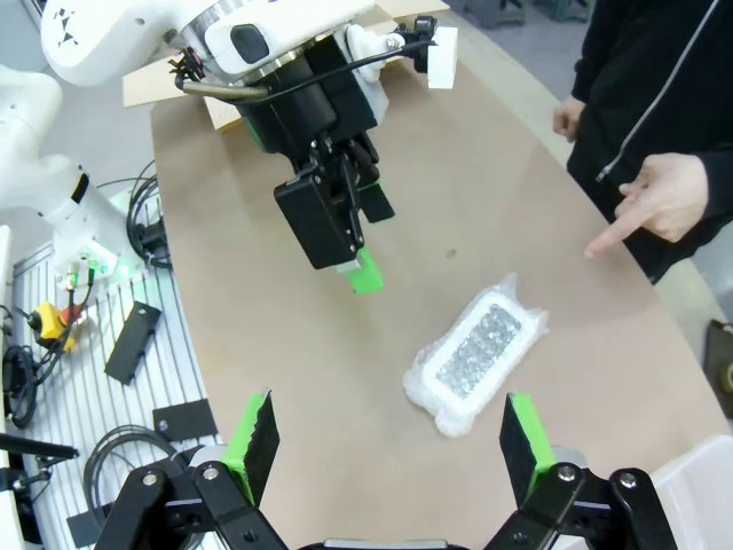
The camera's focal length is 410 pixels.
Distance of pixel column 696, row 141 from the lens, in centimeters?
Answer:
Roughly 41.8 cm
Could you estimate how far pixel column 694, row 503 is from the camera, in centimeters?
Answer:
Roughly 35.3 cm
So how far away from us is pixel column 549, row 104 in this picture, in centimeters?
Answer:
Roughly 181.1 cm
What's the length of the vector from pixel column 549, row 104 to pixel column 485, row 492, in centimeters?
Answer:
Roughly 197.0 cm
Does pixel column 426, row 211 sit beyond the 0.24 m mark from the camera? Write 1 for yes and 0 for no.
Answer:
1
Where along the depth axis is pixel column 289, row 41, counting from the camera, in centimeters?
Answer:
Roughly 16.4 cm
